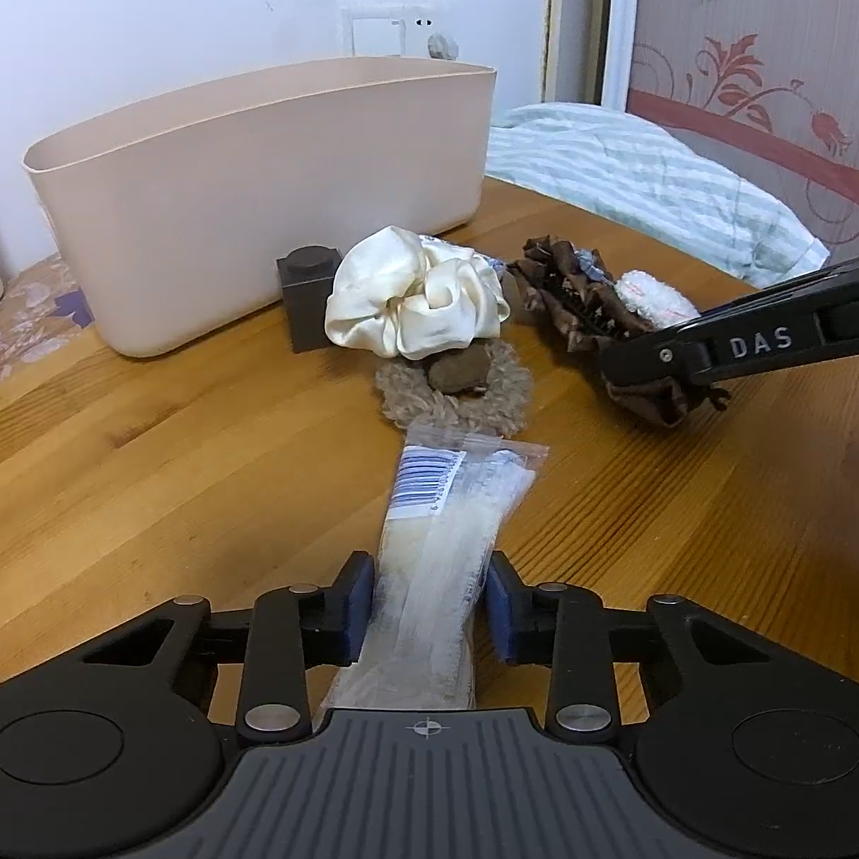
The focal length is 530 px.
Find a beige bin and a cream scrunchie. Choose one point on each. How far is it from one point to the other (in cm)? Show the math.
Beige bin: pixel (176, 200), depth ≈ 19.9 cm
Cream scrunchie: pixel (408, 295), depth ≈ 19.1 cm
Difference in the image plane ≈ 11.7 cm
Depth difference = 19.9 − 19.1 = 0.8 cm
Straight-line distance = √(difference in the image plane² + depth difference²) = √(11.7² + 0.8²) = 11.7 cm
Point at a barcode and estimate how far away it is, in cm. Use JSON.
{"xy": [428, 471], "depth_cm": 17.0}
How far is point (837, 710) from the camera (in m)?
0.05
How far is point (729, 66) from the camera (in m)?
0.50
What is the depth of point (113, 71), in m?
0.32
